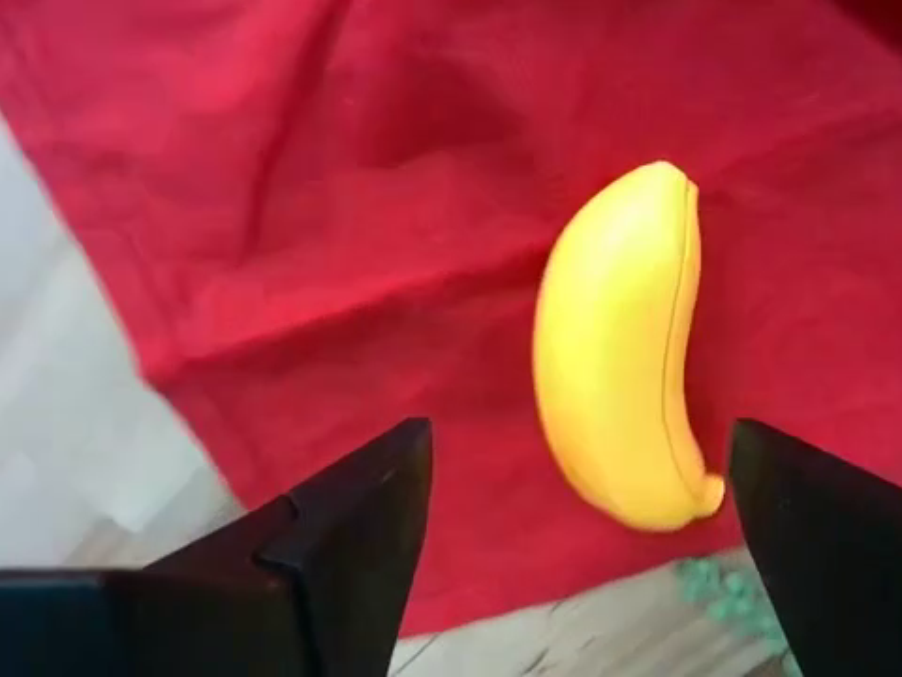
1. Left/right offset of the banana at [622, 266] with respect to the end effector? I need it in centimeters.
0.8cm right
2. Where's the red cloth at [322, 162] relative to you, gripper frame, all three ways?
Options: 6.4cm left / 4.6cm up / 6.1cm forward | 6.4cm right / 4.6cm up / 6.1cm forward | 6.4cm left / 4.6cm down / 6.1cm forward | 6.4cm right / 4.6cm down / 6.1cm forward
6.4cm left / 4.6cm up / 6.1cm forward
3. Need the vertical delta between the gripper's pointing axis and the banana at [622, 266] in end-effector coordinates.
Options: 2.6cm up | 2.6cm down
2.6cm up
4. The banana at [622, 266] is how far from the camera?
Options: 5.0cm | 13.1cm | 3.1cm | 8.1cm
13.1cm
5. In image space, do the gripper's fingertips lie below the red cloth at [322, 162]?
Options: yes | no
yes
